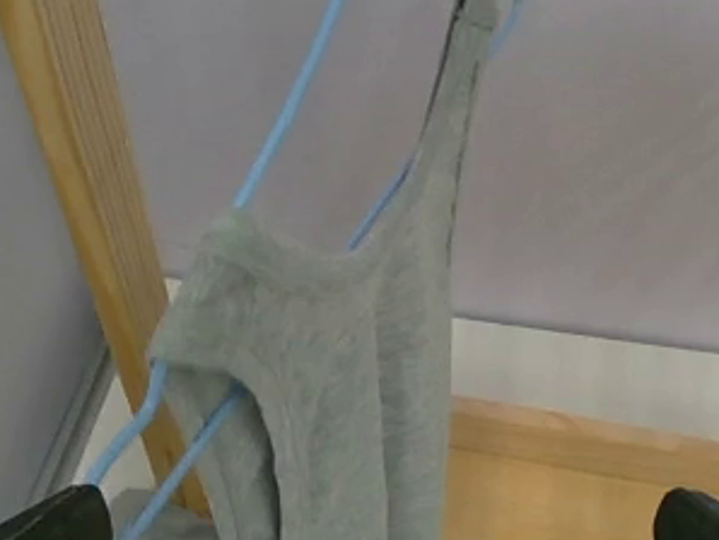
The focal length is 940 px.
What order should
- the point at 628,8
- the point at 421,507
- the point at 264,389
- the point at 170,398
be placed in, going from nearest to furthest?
the point at 170,398 → the point at 264,389 → the point at 421,507 → the point at 628,8

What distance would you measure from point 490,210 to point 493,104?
0.325 ft

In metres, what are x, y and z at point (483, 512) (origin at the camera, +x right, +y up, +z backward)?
(0.092, -0.179, -0.676)

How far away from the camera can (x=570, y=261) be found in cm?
74.5

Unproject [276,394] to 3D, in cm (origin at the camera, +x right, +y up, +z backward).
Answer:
(-2.8, -4.3, -31.9)

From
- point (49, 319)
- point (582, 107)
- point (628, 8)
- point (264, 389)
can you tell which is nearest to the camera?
point (264, 389)

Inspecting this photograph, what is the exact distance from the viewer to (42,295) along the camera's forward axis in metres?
0.71

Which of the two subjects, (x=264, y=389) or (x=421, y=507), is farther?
(x=421, y=507)

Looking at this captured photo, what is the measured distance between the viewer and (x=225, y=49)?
65.7 centimetres

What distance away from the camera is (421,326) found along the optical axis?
1.394 feet

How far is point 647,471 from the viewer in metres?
0.68

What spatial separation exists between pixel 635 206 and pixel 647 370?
15.9cm

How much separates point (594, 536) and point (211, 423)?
441 millimetres

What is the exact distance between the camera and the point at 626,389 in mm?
760

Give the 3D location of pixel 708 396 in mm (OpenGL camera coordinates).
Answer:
(287, -104, -754)

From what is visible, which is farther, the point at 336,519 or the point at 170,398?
the point at 336,519

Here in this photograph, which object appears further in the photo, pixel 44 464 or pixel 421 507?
pixel 44 464

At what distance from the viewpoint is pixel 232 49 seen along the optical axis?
656 millimetres

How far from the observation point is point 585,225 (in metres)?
0.71

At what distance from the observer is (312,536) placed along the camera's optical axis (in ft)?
1.27

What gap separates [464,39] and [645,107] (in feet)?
0.85

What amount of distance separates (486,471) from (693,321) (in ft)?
0.73

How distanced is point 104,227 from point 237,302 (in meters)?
0.18
